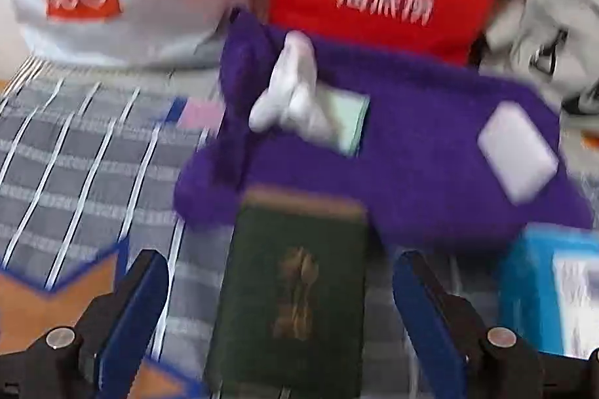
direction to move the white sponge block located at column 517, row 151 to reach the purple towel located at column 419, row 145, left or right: left
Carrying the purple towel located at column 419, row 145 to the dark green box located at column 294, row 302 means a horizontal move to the left in the frame.
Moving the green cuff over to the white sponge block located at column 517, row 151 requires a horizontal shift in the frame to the right.
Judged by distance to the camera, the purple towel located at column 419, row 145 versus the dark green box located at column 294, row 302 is farther.
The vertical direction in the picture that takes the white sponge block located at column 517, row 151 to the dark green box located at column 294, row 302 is down.
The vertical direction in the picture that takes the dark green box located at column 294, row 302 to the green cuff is up.
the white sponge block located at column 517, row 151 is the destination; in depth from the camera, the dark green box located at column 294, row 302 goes farther
